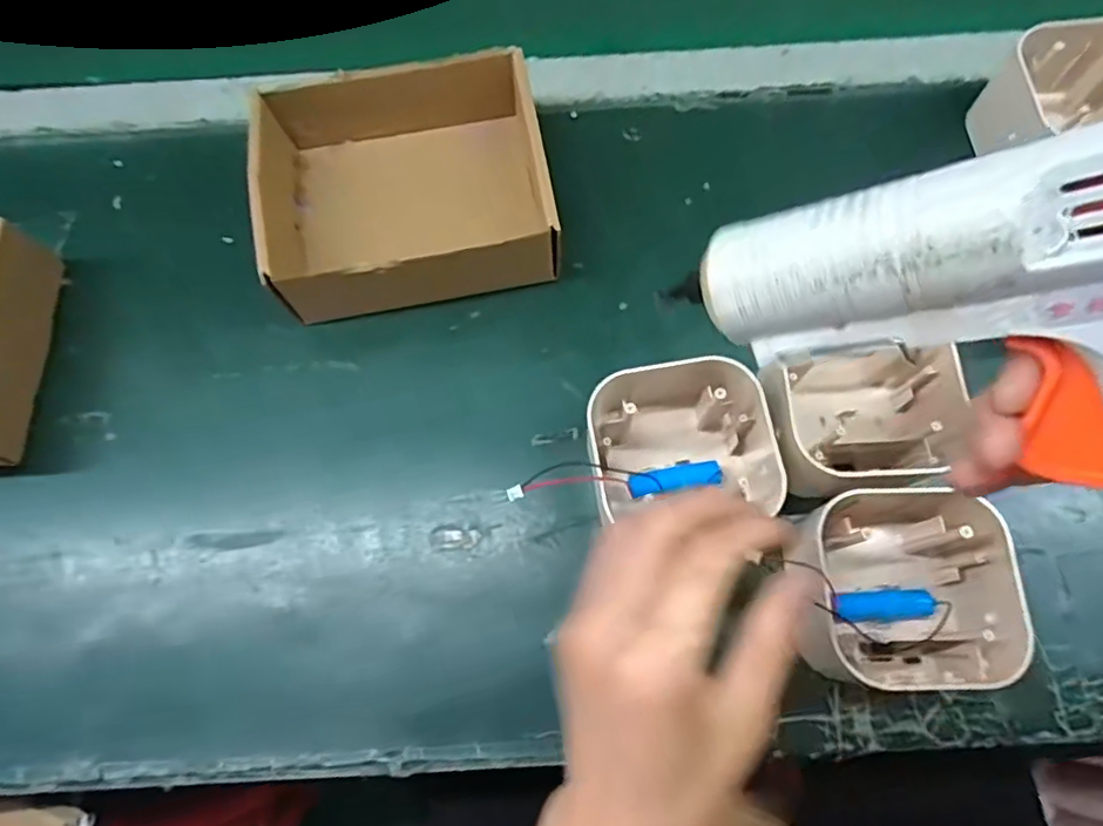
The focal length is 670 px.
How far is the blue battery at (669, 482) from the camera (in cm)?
37.2
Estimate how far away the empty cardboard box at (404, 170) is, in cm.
41.5
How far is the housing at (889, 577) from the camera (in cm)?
33.3
